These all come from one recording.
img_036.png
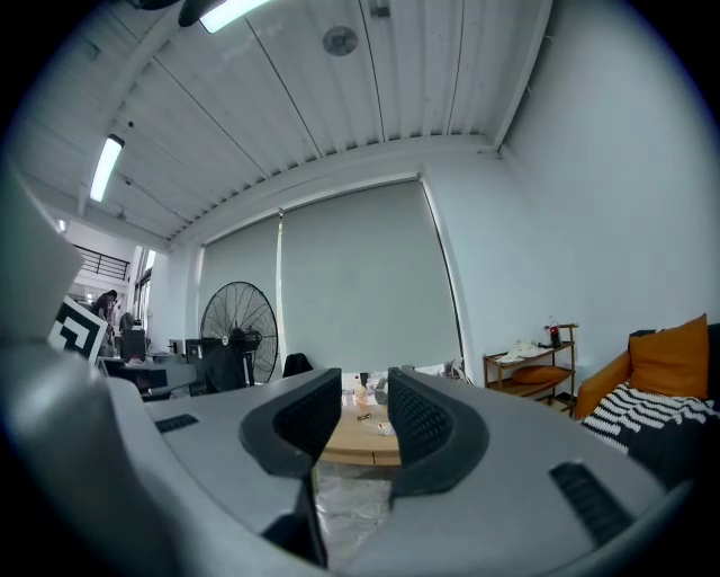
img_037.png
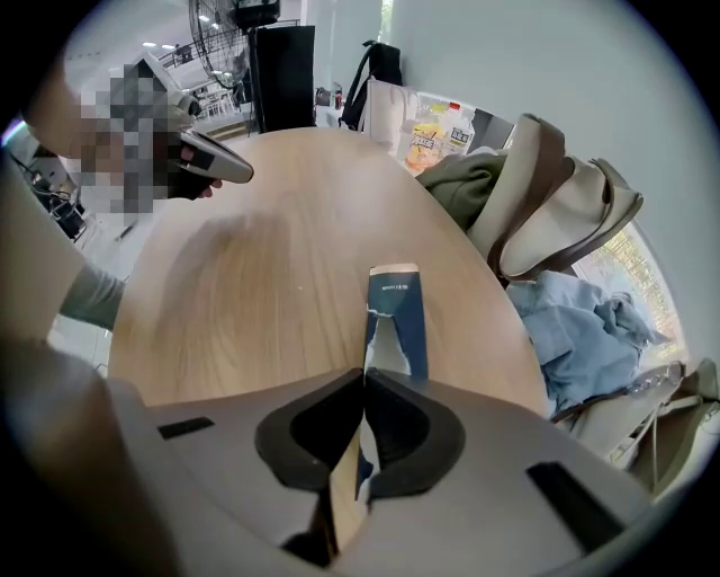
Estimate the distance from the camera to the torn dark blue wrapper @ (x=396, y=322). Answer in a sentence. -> The depth is 0.1 m.
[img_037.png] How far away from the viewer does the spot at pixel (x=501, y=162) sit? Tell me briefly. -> Depth: 0.2 m.
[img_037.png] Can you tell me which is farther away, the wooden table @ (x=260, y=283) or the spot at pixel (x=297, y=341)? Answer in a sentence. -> The wooden table @ (x=260, y=283) is the farther one.
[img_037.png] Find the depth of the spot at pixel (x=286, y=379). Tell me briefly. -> Roughly 0.1 m from the viewpoint.
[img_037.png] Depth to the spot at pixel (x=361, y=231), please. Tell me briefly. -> About 0.2 m.
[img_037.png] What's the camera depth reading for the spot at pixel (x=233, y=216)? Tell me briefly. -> Around 0.2 m.
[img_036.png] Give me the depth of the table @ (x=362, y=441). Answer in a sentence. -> Its depth is about 0.7 m.
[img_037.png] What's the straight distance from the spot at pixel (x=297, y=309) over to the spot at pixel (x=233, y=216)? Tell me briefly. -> Around 0.2 m.
